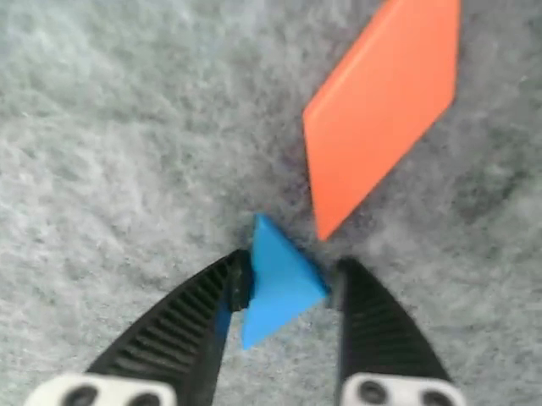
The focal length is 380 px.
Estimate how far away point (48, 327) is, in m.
0.136
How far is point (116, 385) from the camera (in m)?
0.073
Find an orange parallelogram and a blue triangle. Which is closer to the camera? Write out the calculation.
Orange parallelogram: pixel (381, 111), depth ≈ 8.9 cm
Blue triangle: pixel (279, 292), depth ≈ 11.5 cm
Comparison: 8.9 < 11.5
Closer: orange parallelogram
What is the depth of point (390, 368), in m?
0.081
